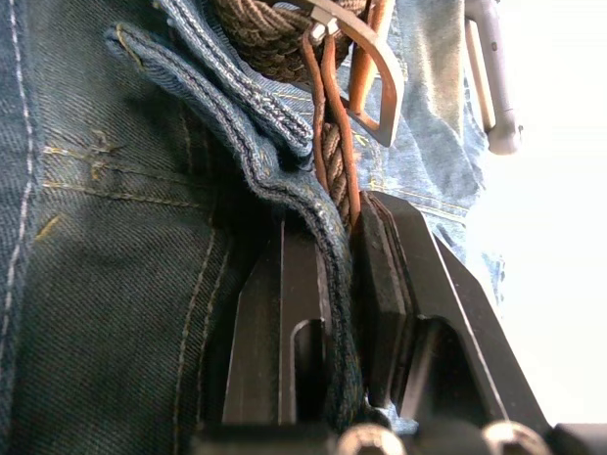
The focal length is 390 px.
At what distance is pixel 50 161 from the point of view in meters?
0.08

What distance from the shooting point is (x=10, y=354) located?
2.59 inches

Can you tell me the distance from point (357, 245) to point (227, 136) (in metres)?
0.03

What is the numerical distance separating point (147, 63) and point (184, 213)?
3.4 cm

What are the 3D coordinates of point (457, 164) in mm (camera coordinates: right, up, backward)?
(105, 43, -263)

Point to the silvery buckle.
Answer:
(374, 74)

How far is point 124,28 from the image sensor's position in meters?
0.08

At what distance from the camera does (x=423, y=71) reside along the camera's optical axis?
0.27 meters

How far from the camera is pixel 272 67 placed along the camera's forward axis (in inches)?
3.71

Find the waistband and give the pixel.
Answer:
(282, 176)

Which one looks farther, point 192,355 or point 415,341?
point 192,355

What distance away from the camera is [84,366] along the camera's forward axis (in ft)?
0.23

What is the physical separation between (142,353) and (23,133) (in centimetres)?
4.9

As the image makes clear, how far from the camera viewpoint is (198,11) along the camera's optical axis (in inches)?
3.22

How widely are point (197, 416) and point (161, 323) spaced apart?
0.79 inches

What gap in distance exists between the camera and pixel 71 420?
68 millimetres

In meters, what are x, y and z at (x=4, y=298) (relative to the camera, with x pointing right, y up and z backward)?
(-0.052, -0.012, -0.066)

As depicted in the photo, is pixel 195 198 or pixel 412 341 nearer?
pixel 412 341
